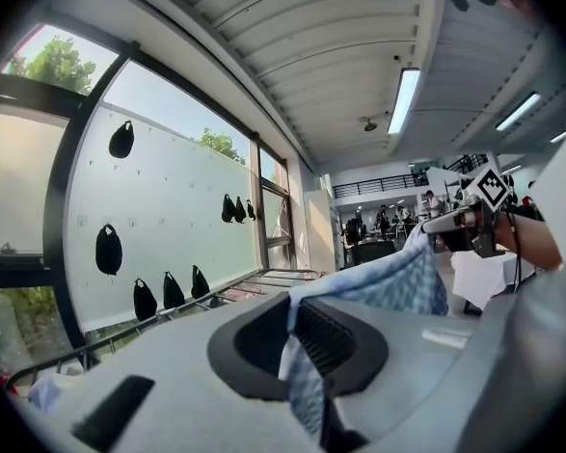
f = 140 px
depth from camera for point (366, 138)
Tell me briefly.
By my estimate, point (366, 138) is 2.43 metres from the camera.

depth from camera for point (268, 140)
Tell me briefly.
By my estimate, point (268, 140) is 2.00 metres from the camera.

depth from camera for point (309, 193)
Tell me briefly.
By my estimate, point (309, 193) is 2.45 metres from the camera.

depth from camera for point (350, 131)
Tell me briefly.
By my estimate, point (350, 131) is 2.24 metres from the camera.

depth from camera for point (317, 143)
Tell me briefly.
By my estimate, point (317, 143) is 2.63 metres from the camera.

